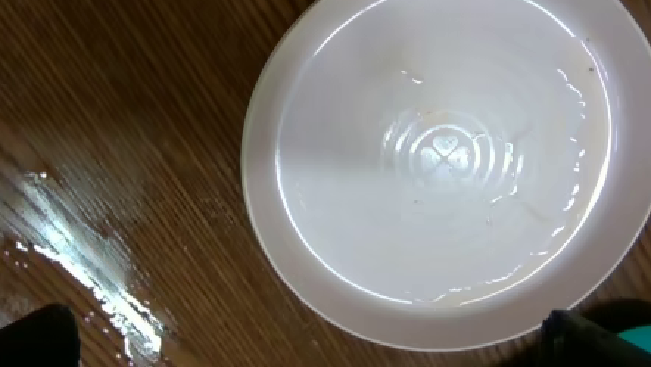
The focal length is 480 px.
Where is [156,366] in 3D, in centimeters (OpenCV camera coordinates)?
(-9.1, 9.8, 25.8)

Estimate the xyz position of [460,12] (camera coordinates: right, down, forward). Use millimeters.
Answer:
(61, -77, 214)

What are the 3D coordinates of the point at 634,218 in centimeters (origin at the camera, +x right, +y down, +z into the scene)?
(15.4, 1.7, 24.3)

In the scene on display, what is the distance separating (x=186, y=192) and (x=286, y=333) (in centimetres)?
9.4

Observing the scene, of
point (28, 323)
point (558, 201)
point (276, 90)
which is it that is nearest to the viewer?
point (28, 323)

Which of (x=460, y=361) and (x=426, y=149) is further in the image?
(x=460, y=361)

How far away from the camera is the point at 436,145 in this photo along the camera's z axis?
233mm

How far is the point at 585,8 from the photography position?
213mm

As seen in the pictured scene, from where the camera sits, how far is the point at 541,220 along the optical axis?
25.0 cm

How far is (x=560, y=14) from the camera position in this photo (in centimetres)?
21.7

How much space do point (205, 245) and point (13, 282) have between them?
3.85 inches

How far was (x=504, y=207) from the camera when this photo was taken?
24.6 centimetres

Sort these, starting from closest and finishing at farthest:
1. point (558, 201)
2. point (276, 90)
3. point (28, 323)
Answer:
point (28, 323)
point (276, 90)
point (558, 201)

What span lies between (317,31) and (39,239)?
168 mm

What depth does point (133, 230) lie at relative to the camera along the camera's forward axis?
0.234 metres

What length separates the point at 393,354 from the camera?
0.273 metres

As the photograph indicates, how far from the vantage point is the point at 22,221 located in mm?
227

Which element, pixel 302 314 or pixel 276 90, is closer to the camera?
pixel 276 90

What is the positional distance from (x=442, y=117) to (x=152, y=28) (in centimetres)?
14.0

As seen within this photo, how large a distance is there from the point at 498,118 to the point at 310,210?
102mm

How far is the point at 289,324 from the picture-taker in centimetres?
26.0
